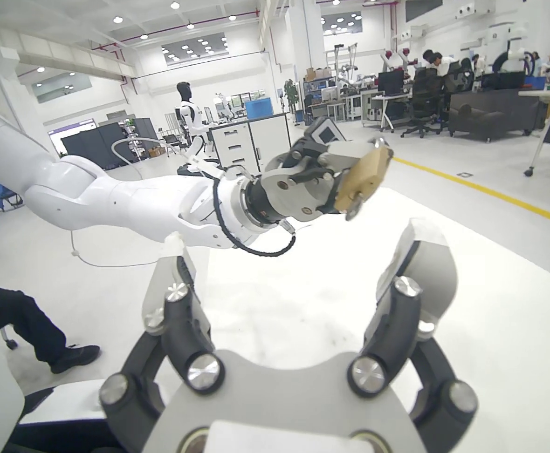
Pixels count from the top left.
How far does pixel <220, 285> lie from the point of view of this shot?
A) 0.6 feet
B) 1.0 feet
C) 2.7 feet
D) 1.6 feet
D
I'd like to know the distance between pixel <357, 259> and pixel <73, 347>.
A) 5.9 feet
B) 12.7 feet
A
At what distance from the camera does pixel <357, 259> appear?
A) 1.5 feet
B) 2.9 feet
A
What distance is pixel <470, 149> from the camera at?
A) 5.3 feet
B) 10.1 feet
B
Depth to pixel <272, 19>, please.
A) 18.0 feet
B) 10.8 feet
A
